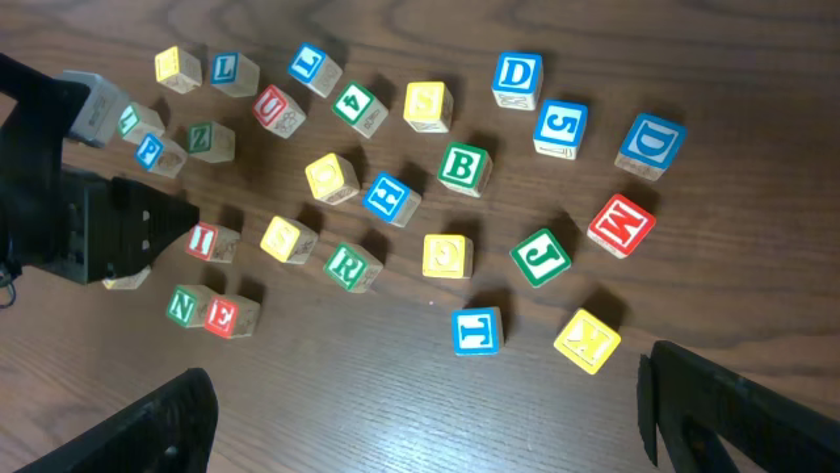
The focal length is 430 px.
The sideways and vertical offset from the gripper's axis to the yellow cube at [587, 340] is 0.107 m right and 0.100 m down.
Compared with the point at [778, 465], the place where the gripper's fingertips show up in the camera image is higher.
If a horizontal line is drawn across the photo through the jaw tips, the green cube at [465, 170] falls above it.
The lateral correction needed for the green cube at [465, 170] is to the right.
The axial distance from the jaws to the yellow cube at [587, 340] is 0.144 m.
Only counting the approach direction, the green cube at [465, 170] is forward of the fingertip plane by 0.228 m.
